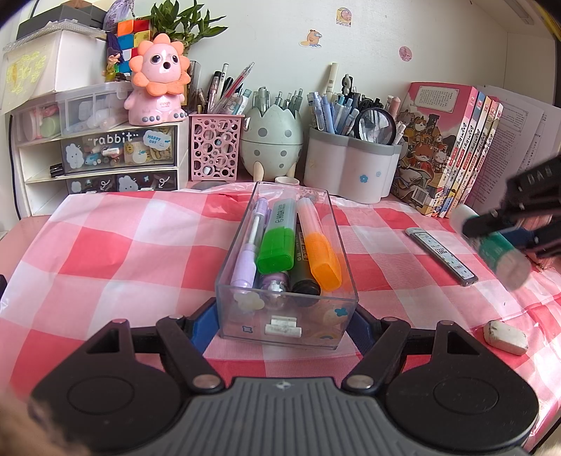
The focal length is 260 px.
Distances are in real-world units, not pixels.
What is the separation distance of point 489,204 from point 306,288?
44.3 centimetres

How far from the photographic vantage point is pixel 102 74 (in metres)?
0.224

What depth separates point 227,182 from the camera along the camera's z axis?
366 mm

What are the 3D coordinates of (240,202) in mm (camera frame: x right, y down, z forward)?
(-48, -47, 294)

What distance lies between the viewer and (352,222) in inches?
11.79

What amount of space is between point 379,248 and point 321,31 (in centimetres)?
36.0

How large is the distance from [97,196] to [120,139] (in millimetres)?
65

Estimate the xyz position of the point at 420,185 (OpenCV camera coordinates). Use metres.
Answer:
(0.217, -0.091, 0.365)

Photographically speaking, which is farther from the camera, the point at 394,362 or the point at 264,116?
the point at 264,116

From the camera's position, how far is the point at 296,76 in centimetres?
35.9

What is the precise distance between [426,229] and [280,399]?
1.080ft

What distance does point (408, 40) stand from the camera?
341 millimetres

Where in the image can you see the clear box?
(286, 281)

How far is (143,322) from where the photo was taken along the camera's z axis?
13.8 centimetres

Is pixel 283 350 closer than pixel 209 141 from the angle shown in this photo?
Yes

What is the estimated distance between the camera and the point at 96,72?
211 millimetres

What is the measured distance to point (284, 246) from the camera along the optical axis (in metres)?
0.167

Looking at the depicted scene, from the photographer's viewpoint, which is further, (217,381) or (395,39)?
(395,39)
